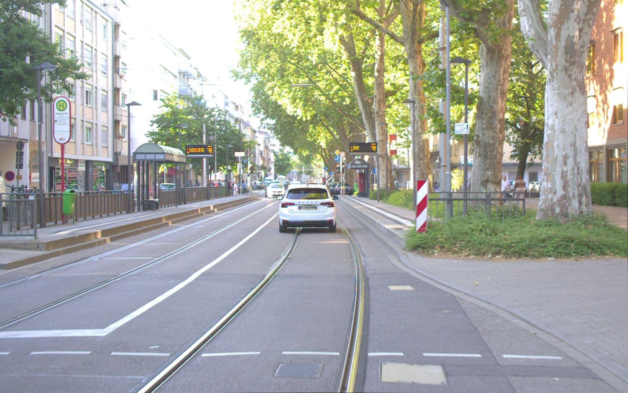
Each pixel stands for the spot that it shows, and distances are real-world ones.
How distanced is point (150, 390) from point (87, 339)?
276cm

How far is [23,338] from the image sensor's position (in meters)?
11.0

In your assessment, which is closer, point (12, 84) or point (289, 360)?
point (289, 360)

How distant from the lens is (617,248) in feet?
65.9

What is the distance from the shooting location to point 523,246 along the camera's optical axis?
20.0 meters

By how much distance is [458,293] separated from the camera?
1540 centimetres

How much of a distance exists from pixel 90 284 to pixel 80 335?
5722mm

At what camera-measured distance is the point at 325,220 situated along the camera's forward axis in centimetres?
3235

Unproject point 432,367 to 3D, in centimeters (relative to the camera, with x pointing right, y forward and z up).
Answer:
(100, 928, -144)

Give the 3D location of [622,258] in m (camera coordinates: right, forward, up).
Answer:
(5.46, 19.69, -1.15)

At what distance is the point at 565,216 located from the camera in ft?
71.2

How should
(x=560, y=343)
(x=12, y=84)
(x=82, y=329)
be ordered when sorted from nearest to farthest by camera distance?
(x=560, y=343) < (x=82, y=329) < (x=12, y=84)

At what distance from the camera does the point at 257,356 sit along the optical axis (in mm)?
9803

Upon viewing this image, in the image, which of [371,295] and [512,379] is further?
[371,295]

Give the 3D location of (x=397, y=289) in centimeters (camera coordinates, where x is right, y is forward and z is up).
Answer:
(123, 1604, -137)

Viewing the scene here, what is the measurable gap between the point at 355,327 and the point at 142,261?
10393mm

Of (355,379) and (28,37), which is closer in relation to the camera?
(355,379)

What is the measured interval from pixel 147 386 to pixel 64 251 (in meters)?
14.3

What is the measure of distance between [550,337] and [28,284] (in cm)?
883

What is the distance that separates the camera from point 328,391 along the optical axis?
8.19m

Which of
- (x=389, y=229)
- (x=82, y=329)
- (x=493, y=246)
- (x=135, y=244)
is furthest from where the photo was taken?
(x=389, y=229)

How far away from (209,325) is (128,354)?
2.23m

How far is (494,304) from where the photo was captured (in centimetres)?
1410
